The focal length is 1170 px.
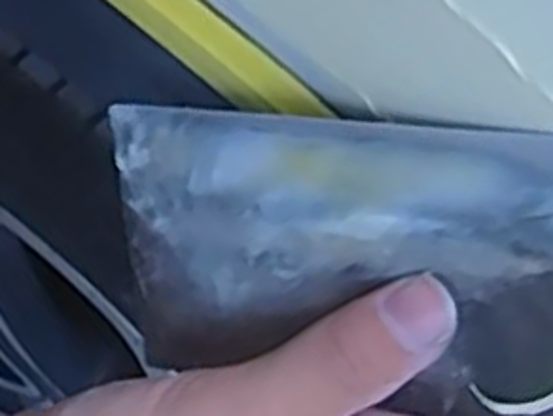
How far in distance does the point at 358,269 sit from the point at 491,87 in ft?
0.191

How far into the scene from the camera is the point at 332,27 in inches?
10.65

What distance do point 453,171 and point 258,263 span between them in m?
0.061

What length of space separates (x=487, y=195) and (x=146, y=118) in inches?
3.66

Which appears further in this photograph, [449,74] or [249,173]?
[249,173]

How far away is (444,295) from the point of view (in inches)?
10.47

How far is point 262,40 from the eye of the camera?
0.956 ft

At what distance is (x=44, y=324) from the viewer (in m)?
0.637

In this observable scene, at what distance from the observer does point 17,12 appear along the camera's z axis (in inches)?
14.07

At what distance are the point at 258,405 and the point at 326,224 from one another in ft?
0.161

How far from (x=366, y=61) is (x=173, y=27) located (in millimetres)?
64

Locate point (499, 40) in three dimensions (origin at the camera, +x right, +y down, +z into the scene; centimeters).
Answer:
(4.7, -3.5, 24.3)

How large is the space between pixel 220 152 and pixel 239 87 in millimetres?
22

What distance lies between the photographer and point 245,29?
0.968 feet

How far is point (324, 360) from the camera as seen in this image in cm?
26.3

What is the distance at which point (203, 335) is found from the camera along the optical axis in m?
0.313

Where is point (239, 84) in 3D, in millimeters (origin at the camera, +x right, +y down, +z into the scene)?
(-10, -32, 304)

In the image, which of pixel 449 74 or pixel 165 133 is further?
pixel 165 133

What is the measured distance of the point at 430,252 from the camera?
269 millimetres

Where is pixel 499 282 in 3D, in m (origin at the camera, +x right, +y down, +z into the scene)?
(0.050, 0.017, 0.263)
